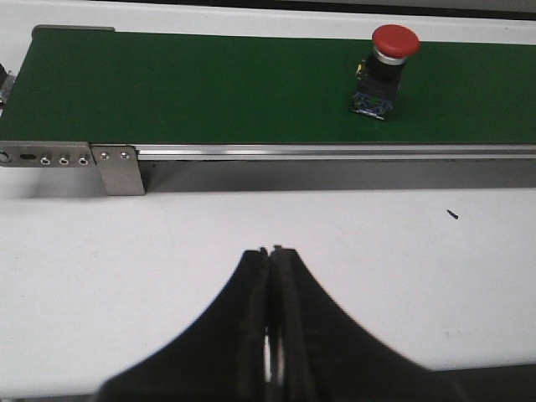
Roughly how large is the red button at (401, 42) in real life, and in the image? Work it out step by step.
Physical span ≈ 3.8 cm
Edges: (373, 35), (418, 47)
Span in the image = √((418 − 373)² + (47 − 35)²) = 47 px
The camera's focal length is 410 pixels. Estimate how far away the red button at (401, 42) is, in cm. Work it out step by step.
Distance = focal length × physical span / span in the image = 410 × 3.8 / 47 = 33.1 cm
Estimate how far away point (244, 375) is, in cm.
6.0
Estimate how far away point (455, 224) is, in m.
0.40
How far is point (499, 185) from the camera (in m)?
0.44
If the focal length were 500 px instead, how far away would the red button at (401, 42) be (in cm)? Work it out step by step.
Distance = focal length × physical span / span in the image = 500 × 3.8 / 47 = 40.4 cm
